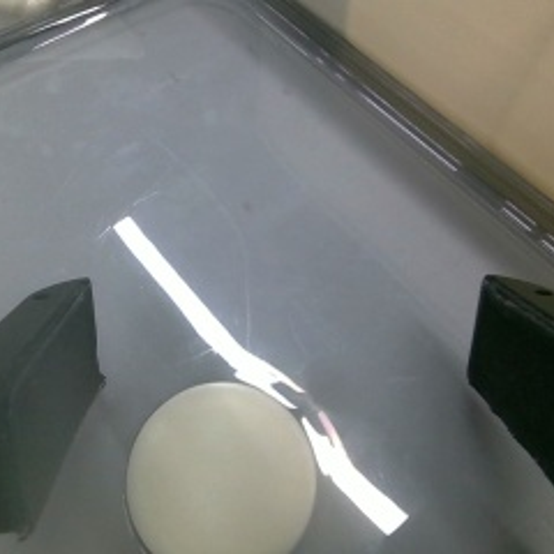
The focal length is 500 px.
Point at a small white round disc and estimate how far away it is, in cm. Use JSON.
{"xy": [220, 467], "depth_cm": 9.5}
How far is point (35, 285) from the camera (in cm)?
12.0
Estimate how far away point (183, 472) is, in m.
0.094
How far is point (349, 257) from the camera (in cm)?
12.2
